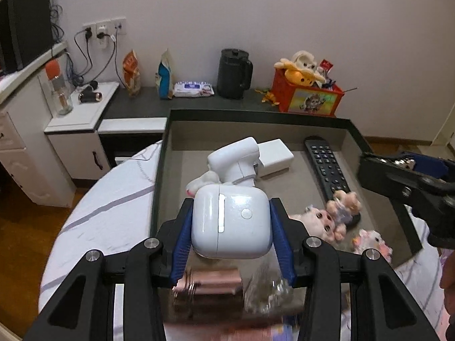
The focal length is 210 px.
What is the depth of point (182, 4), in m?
0.742
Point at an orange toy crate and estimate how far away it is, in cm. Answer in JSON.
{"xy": [313, 100], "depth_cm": 92.8}
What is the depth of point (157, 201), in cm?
17.2
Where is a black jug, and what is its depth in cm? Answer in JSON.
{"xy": [235, 68], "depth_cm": 86.6}
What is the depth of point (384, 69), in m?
1.072
